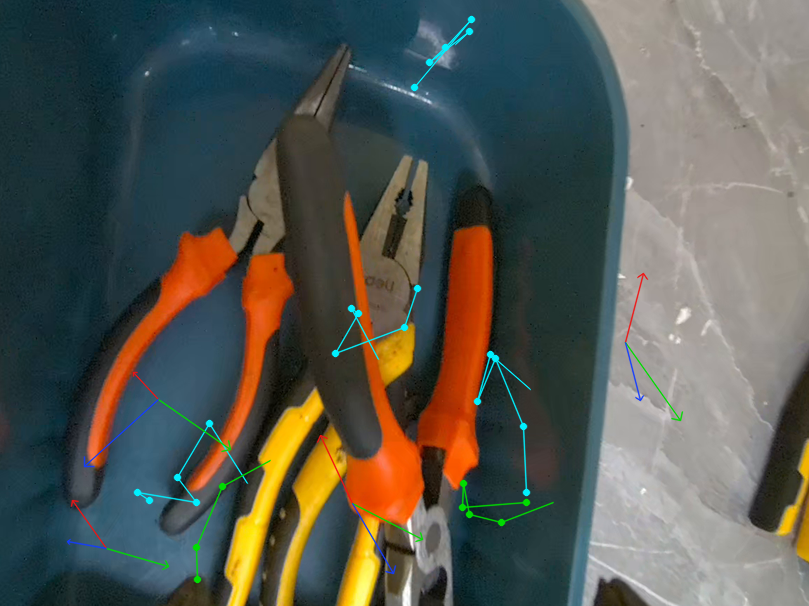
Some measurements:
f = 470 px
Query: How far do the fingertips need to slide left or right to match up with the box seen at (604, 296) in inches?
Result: 2.4 in right
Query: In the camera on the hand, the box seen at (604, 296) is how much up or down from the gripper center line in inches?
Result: 1.4 in up
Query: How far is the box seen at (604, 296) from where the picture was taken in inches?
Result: 5.5 in
